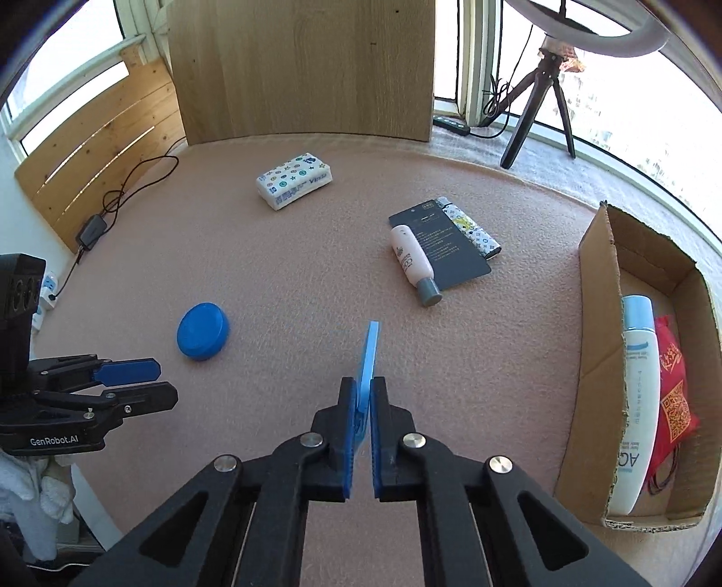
Query: Measure the cardboard box at (x=600, y=325) to the white tube at (x=414, y=264), straight line.
A: 2.8 in B: 26.3 in C: 5.9 in D: 12.5 in
Result: C
Query: How far away from the viewer does the dark card at (x=440, y=246) sit?
A: 5.6 in B: 8.9 in
Result: B
Query: delta depth the patterned tissue pack at (x=294, y=181) vs the cardboard box at (x=600, y=325)?
A: 2.5 in B: 4.7 in
Result: B
Query: Assess if the patterned lighter at (x=472, y=227) is at a larger distance from the camera than the point at (x=398, y=454).
A: No B: Yes
Result: B
Query: What's the z-distance of the white tube at (x=414, y=264) from the camera?
A: 16.8 in B: 8.0 in C: 11.6 in
Result: B
